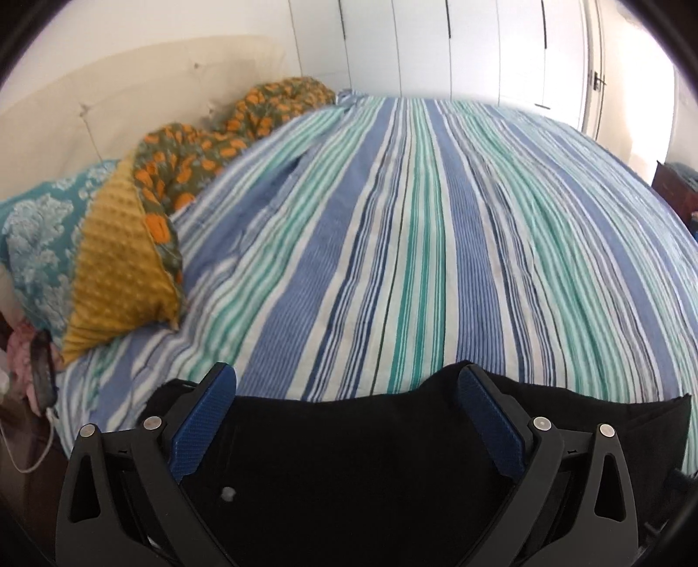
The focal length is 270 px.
Depth of the spot at x=133, y=302 from the viewer? A rough figure will do. Say it as you would aloud.
Answer: Two hundred seventy-six millimetres
From where this photo was taken, how far away is the striped bedspread at x=436, y=244? A rough figure will do. Say it as you would aloud.
Answer: Three hundred twenty millimetres
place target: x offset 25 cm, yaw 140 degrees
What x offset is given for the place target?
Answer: 25 cm
What is the Euclidean distance between the floral quilt at x=196, y=162 and the striped bedspread at x=436, y=244? A rough figure will do. Say it as you would aloud.
Answer: Four hundred eighty-three millimetres
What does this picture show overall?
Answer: It shows a bedroom with a bed under a striped cover, pillows and a floral fabric on the left, black cloth in front, and the two gripper fingers at the bottom.
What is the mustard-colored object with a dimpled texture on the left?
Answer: It looks like a cushion or pillow.
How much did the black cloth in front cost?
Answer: The photo can't tell us what the black cloth cost.
